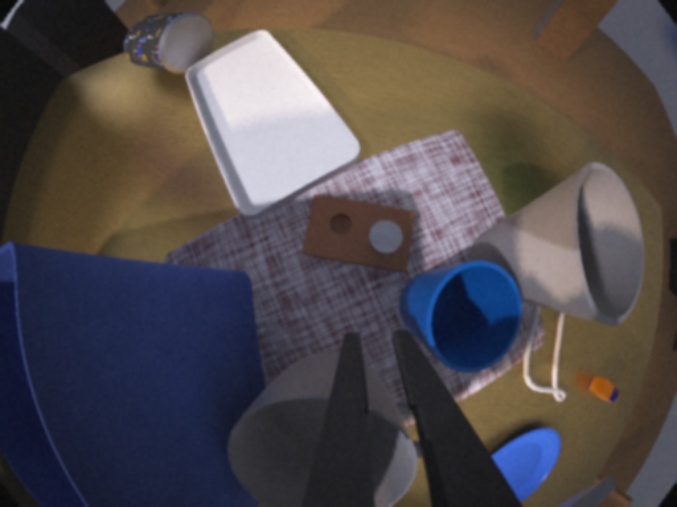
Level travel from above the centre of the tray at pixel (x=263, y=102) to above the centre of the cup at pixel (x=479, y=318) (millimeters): 223 mm
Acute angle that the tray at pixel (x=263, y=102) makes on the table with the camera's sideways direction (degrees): 60°
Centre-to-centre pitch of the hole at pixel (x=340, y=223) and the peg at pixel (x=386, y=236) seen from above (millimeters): 31 mm
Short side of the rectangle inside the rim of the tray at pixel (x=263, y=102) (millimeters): 98 mm
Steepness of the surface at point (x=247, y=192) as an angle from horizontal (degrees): 0°
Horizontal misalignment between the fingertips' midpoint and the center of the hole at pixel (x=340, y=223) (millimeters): 66 mm
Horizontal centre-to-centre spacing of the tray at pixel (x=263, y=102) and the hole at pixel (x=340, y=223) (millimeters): 140 mm
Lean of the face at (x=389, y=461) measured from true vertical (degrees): 2°
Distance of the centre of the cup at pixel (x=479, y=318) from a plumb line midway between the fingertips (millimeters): 47 mm
